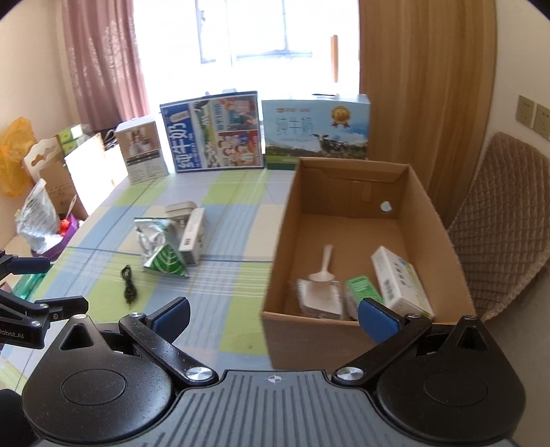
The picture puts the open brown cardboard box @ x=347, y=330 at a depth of 21 cm.
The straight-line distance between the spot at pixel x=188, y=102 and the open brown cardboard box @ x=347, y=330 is 65 cm.
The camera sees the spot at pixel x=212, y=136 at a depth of 65 cm.
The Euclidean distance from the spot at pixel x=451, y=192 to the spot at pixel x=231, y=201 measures 81 cm.
